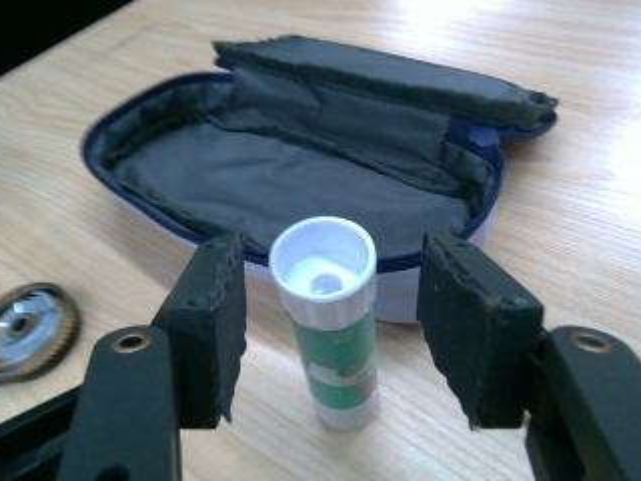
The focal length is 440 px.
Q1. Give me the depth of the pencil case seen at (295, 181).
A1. 25.3 cm.

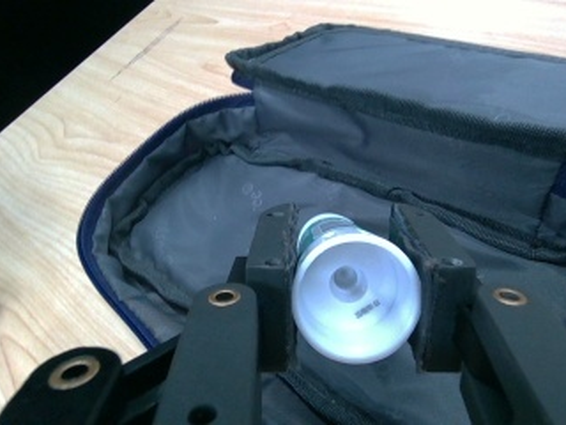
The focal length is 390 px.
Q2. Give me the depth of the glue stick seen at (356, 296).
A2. 8.3 cm.

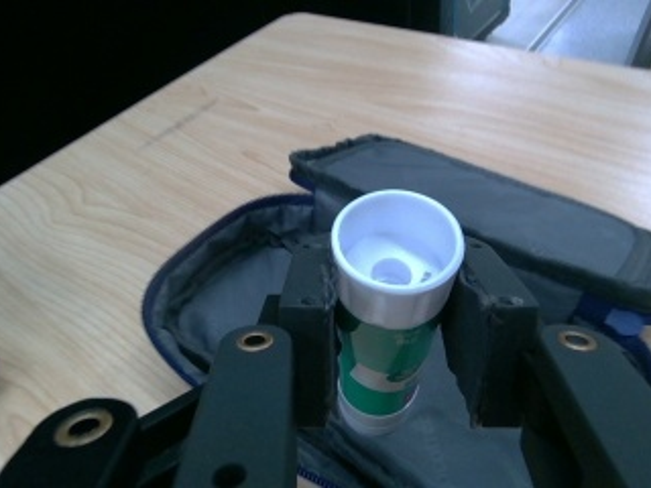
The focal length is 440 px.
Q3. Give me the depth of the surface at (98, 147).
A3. 40.5 cm.

